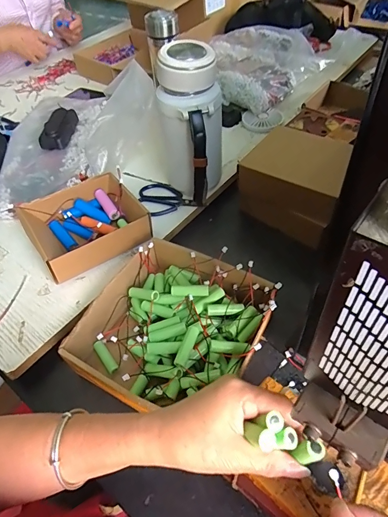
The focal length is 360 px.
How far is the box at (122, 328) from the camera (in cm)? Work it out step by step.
Edges: (215, 258), (123, 403)
Real span ≈ 21.9 cm
Apparent span = sqrt((215 - 123)^2 + (403 - 258)^2) = 172 px
Distance from the camera = focal length * real span / apparent span = 360 * 21.9 / 172 = 45.8 cm
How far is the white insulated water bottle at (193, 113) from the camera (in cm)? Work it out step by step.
Edges: (180, 39), (202, 205)
Real span ≈ 25.5 cm
Apparent span = sqrt((202 - 180)^2 + (205 - 39)^2) = 167 px
Distance from the camera = focal length * real span / apparent span = 360 * 25.5 / 167 = 55.0 cm
